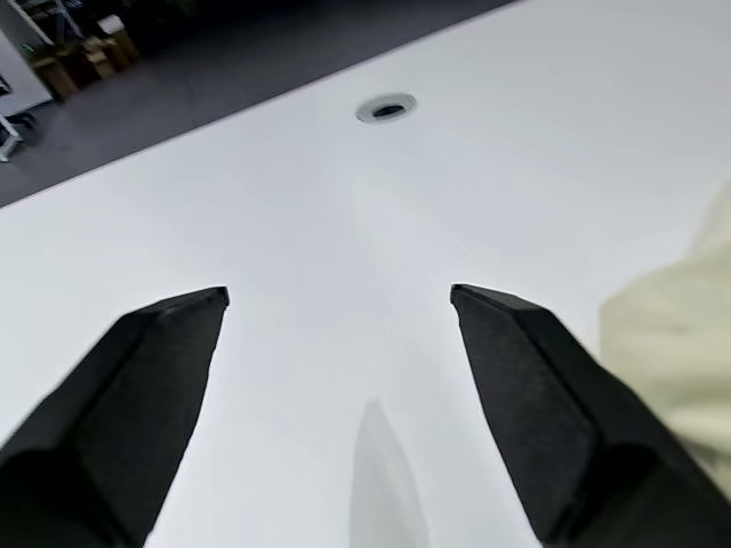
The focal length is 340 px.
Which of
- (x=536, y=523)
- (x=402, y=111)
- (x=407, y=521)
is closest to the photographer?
(x=536, y=523)

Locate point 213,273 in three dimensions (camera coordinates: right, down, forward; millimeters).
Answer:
(-110, -11, 254)

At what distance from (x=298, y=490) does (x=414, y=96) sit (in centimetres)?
41.2

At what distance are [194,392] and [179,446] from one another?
0.47 inches

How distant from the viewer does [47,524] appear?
44mm

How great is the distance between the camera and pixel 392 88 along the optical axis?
1.415ft

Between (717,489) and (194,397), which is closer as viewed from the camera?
(717,489)

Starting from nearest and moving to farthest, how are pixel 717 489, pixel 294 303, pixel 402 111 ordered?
pixel 717 489, pixel 294 303, pixel 402 111

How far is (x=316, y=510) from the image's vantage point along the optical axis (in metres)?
0.133

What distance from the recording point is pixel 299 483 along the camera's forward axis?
0.464 feet

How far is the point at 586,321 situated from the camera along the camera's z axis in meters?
0.162

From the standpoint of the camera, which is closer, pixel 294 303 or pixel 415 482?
pixel 415 482

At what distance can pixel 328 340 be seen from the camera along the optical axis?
0.618ft

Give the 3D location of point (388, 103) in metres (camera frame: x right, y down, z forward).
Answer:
(0.030, -0.211, 0.396)

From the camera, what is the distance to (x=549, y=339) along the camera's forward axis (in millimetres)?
62

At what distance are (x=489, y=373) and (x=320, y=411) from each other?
10.4cm

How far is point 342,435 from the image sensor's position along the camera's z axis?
15.1cm

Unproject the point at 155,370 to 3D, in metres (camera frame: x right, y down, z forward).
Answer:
(-0.039, 0.016, 0.066)

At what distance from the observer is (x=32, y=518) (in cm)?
4.3

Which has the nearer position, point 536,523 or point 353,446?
point 536,523

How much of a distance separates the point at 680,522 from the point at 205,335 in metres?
0.092

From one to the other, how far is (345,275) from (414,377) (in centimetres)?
8.6

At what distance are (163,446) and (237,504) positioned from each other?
93 millimetres
